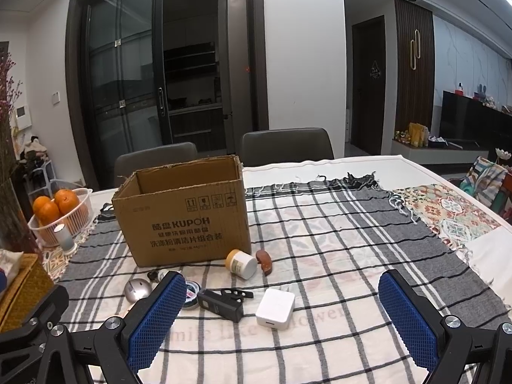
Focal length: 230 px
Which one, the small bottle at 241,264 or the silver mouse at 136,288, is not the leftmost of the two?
The small bottle.
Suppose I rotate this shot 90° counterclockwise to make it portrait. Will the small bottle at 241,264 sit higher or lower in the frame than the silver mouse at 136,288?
Higher.
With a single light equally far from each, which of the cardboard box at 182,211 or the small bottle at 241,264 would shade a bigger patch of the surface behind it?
The cardboard box.
